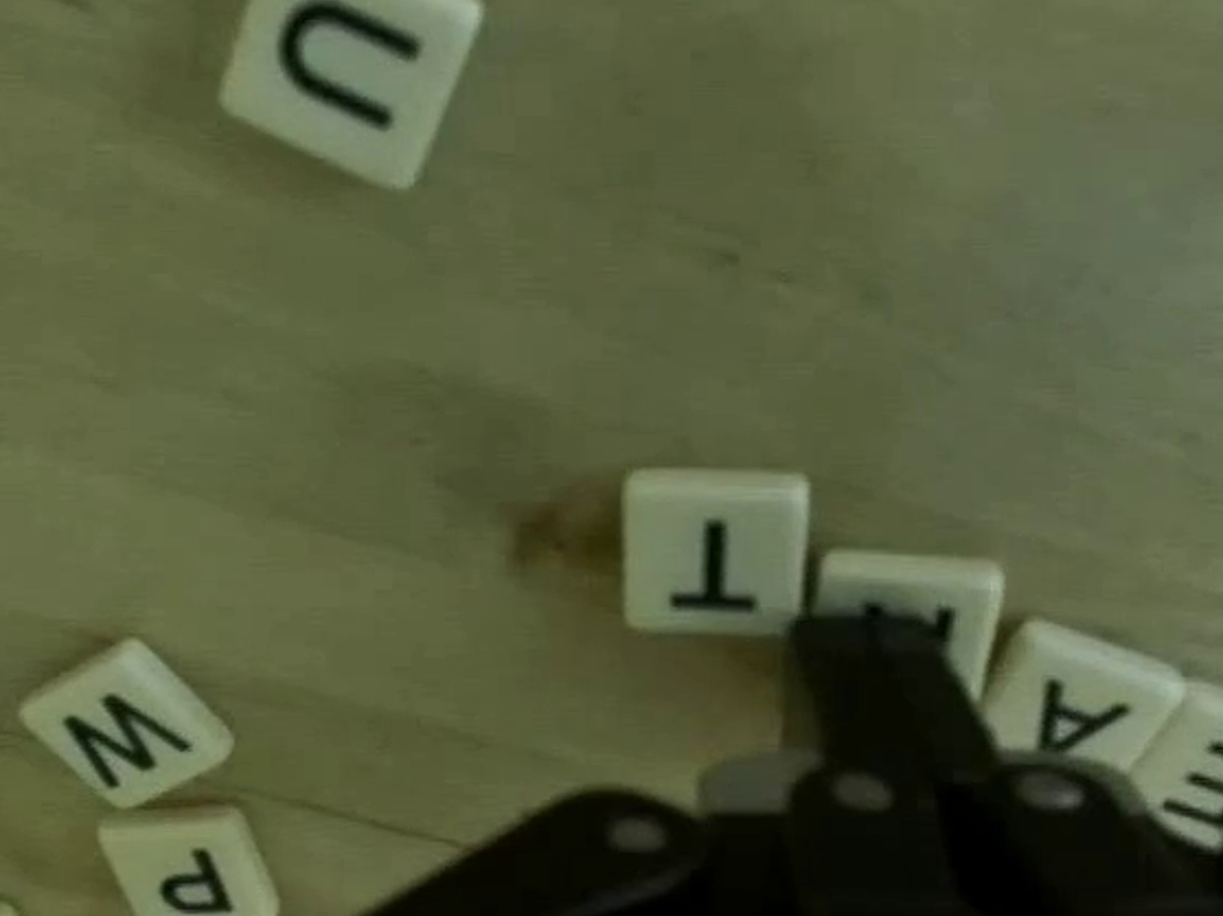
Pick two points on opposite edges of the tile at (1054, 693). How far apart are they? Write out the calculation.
Actual size ≈ 2.0 cm
Opposite edges: (993, 672), (1161, 731)
Apparent size = sqrt((1161 - 993)^2 + (731 - 672)^2) = 178 px
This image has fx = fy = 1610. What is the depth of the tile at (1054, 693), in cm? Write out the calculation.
Distance from the camera = focal length * actual size / apparent size = 1610 * 2.0 / 178 = 18.1 cm
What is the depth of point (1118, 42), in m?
0.136
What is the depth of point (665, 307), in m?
0.155
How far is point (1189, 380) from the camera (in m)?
0.153
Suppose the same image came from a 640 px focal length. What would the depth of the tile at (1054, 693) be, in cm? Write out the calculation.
Distance from the camera = focal length * actual size / apparent size = 640 * 2.0 / 178 = 7.2 cm
